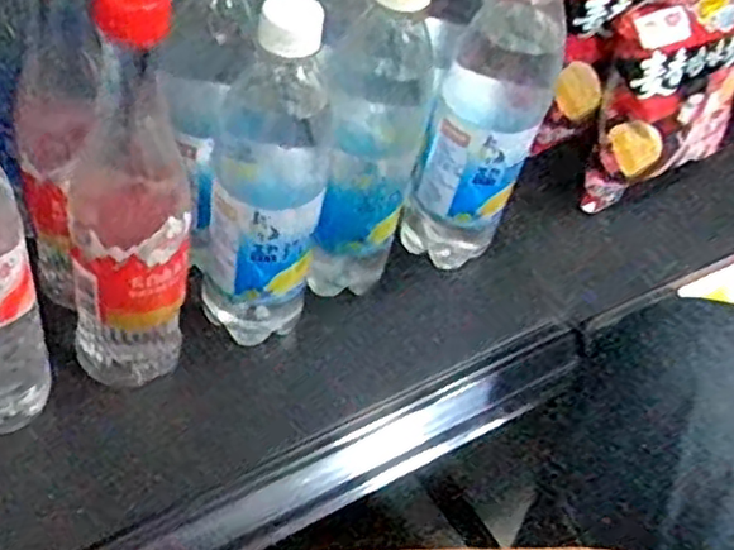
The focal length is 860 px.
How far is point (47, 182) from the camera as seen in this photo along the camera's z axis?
1.543 ft

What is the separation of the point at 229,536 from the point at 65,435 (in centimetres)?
13.8

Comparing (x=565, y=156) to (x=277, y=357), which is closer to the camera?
(x=277, y=357)

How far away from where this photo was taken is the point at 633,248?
0.722 metres

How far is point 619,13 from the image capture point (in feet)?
2.148

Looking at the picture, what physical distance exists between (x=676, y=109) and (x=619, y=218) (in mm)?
93

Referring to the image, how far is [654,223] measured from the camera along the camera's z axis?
2.361ft

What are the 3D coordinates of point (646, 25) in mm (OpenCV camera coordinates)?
(182, -165, 618)

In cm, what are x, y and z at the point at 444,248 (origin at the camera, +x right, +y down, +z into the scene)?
(5.5, -1.9, 65.4)

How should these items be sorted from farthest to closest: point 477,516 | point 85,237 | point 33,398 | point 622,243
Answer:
point 477,516 → point 622,243 → point 33,398 → point 85,237

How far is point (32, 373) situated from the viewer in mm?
487

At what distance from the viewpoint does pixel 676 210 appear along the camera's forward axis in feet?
2.372

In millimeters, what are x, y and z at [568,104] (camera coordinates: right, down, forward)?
(149, -128, 687)

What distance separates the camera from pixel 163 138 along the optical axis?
1.377 feet

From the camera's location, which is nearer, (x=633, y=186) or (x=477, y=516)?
(x=633, y=186)

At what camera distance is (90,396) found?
56.4 centimetres

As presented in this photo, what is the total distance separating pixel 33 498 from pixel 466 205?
0.356 meters

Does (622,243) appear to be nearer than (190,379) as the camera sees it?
No

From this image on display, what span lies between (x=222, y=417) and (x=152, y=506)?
8.2 centimetres

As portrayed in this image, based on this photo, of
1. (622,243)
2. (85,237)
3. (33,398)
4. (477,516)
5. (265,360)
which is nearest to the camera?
(85,237)

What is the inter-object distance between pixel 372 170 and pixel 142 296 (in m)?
0.153

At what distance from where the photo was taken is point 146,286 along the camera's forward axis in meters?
0.460

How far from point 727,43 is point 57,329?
1.635ft
